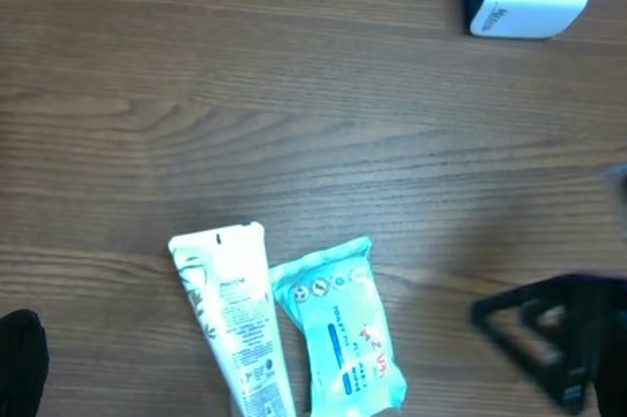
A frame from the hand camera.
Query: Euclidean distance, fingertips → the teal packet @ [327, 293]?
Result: ~30.1 cm
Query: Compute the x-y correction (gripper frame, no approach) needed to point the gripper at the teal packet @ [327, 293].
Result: 1.0 cm to the right, 19.0 cm down
